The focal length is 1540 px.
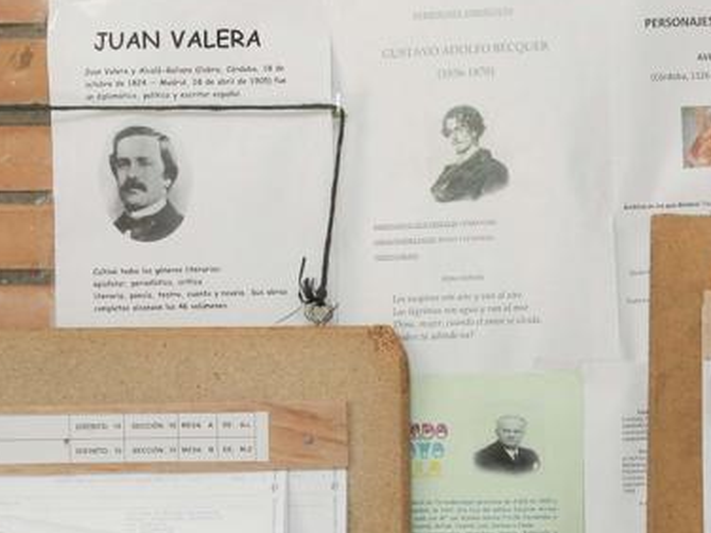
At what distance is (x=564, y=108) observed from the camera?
154 centimetres

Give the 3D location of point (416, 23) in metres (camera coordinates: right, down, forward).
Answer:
(0.06, -0.24, 1.57)

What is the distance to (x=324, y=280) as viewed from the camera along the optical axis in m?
1.56

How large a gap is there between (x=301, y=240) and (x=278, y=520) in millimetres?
282

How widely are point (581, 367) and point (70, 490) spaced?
513 mm

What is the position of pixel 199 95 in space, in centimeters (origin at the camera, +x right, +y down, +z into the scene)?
(-15, -17, 159)

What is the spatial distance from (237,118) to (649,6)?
0.42 metres

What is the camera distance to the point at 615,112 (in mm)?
1532

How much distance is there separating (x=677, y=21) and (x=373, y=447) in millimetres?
515

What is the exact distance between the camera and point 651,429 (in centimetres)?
147

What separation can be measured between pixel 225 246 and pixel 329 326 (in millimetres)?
135

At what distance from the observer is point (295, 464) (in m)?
1.51

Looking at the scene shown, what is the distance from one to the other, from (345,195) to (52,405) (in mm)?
354

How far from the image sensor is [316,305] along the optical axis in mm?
1551

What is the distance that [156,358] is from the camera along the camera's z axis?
1.55m

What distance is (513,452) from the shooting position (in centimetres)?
152

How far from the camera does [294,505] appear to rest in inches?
59.1

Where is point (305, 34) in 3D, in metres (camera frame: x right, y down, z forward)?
(-0.05, -0.23, 1.58)
